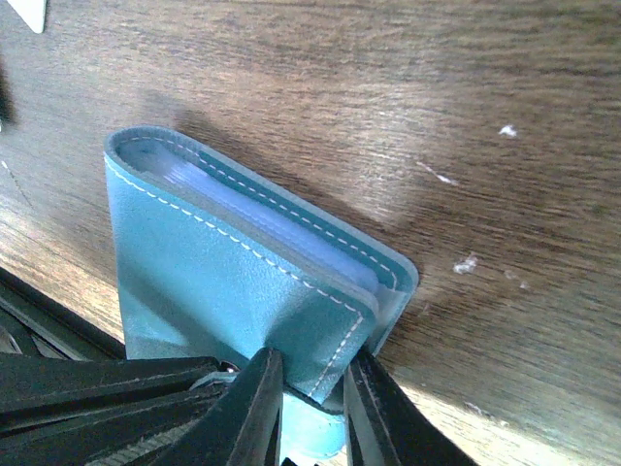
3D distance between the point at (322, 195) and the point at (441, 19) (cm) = 3.9
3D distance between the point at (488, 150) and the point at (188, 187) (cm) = 6.2
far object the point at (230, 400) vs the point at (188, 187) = point at (188, 187)
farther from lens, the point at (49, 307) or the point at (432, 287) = point at (49, 307)
